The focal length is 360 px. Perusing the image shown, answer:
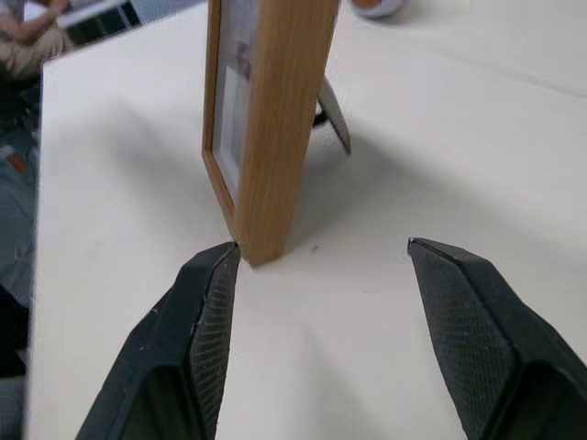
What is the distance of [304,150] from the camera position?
17.5cm

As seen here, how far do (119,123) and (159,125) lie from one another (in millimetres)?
57

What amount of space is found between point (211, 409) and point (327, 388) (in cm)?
8.3

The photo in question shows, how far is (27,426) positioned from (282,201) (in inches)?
6.61

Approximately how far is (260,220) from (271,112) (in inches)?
2.24

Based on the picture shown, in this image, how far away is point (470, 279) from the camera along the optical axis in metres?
0.071

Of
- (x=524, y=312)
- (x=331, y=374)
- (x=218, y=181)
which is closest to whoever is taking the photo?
(x=524, y=312)

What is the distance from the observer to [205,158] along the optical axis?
0.881 ft

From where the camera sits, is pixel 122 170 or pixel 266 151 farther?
pixel 122 170

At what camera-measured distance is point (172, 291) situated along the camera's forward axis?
0.070 meters

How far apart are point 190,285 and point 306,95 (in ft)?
0.376

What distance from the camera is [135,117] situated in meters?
0.396

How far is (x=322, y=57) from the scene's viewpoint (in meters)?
0.151

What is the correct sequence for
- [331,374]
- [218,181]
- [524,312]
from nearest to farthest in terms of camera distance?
[524,312] → [331,374] → [218,181]

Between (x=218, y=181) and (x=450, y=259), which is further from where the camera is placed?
(x=218, y=181)

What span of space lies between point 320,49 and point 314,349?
0.128 m

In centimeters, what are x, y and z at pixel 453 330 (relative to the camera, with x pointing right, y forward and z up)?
(3.5, 7.6, -2.4)

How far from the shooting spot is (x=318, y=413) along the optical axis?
0.133 meters

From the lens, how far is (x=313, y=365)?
150 mm

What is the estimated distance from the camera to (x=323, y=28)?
0.145 metres

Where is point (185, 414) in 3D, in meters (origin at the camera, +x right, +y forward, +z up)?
(-0.018, 0.061, -0.033)

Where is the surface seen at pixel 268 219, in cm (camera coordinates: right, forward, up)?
(-1.1, 19.0, 0.0)

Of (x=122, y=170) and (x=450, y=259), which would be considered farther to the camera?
(x=122, y=170)
